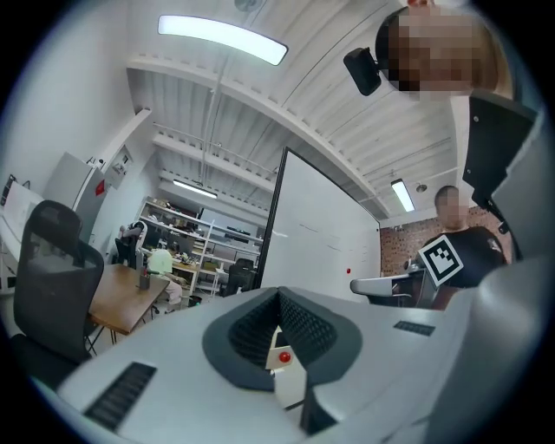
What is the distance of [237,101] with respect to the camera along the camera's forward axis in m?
1.483

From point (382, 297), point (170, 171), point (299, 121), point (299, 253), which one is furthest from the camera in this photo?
point (170, 171)

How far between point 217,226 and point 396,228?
563.7cm

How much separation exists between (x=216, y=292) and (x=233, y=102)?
180.35 inches

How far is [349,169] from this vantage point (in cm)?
210.2

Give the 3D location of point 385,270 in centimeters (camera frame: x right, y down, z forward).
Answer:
(308.8, 145.8, 300.4)

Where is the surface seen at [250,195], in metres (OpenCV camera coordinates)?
(-0.940, -0.843, 4.329)

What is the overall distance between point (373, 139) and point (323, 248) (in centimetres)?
220.5

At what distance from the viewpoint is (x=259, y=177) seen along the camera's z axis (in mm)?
3192

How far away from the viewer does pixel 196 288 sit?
3.293m

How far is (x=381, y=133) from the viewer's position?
149.3 centimetres

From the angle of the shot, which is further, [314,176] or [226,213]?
[226,213]

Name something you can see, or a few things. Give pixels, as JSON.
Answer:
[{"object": "box", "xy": [290, 378]}]

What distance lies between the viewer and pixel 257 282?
42.2cm

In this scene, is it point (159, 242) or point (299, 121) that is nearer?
point (299, 121)

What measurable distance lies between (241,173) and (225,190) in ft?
5.252

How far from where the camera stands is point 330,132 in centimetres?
176.3

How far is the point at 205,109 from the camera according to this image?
5.306 feet
